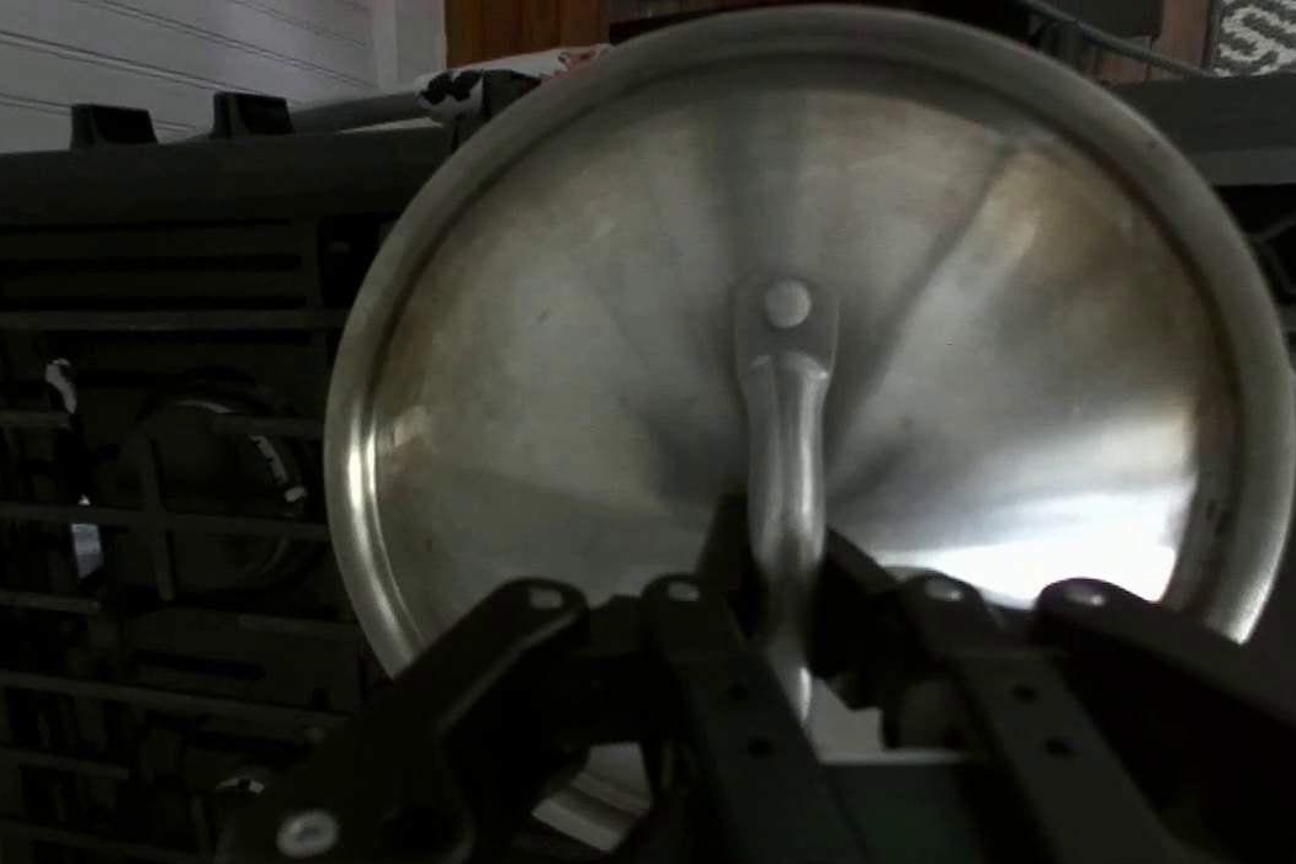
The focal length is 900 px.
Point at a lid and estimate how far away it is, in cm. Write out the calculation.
Pixel: (855, 152)
Opposite edges: (342, 348), (1271, 312)
Apparent size = √((1271 - 342)² + (348 - 312)²) = 930 px
True size ≈ 17.8 cm
Depth = focal length × true size / apparent size = 900 × 17.8 / 930 = 17.2 cm
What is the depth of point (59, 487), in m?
0.505
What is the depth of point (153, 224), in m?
0.441
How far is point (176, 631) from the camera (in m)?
0.505
